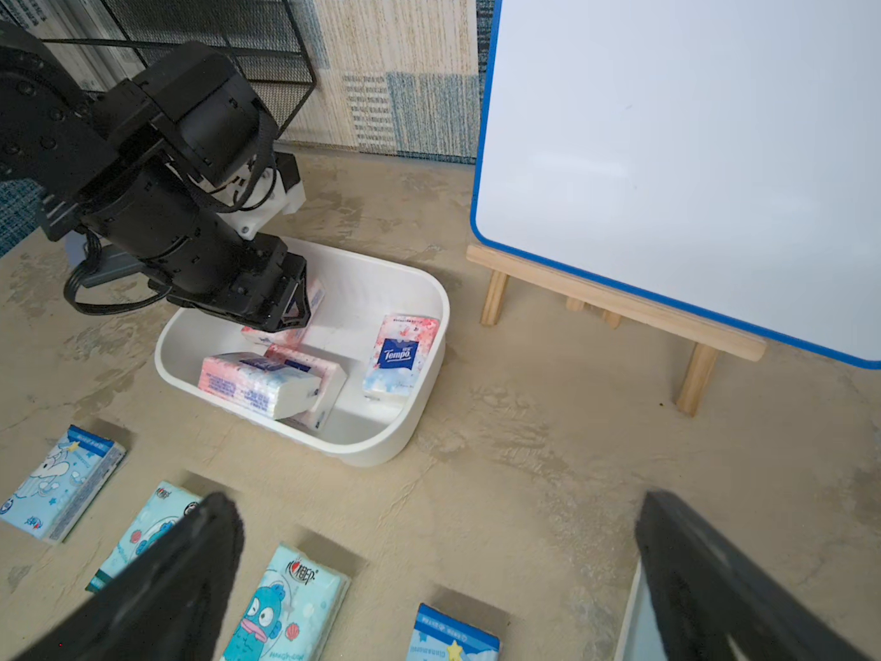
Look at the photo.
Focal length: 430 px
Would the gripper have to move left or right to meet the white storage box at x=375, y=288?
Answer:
left
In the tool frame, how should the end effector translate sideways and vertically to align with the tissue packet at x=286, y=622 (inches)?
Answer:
3.8 in to the left, 8.5 in down
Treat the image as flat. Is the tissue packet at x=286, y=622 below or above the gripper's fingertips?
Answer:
below
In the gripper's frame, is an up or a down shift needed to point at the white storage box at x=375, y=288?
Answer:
down
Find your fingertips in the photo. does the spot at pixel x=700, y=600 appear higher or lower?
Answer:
lower
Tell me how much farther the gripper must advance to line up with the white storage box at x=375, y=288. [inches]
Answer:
12.7 in
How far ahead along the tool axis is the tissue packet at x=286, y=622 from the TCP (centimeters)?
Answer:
8.8 cm
